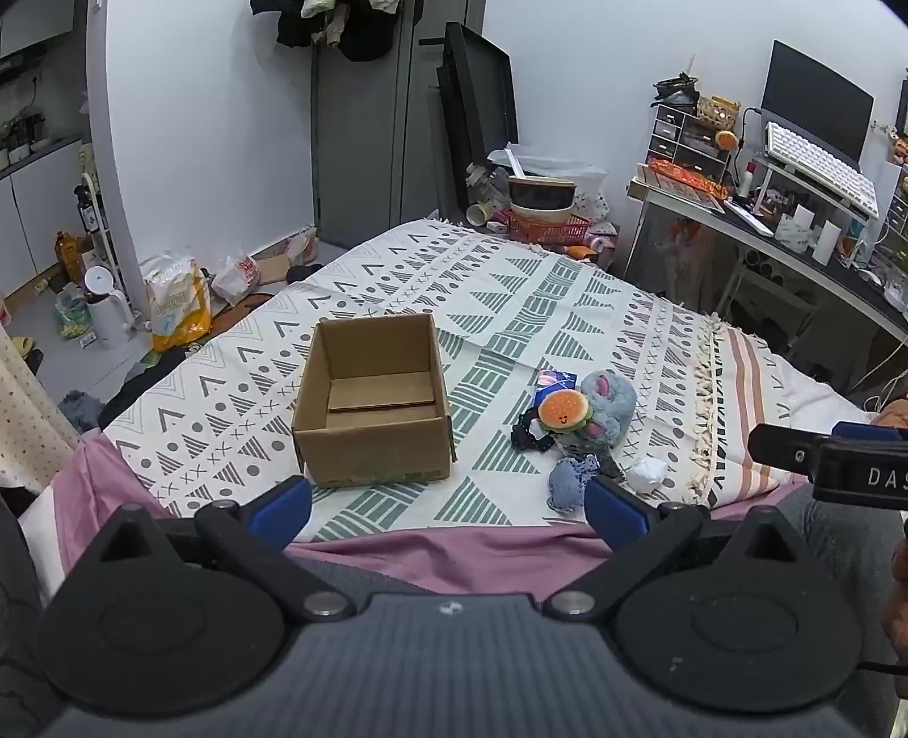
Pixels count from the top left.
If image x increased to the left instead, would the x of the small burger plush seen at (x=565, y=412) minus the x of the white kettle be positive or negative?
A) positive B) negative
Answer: B) negative
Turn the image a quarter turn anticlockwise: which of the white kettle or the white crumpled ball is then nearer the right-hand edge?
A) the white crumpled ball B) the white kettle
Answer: A) the white crumpled ball
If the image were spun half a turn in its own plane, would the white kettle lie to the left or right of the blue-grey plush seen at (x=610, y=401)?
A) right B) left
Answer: A) right
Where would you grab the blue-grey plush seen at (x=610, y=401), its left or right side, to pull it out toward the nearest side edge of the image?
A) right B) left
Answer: A) right
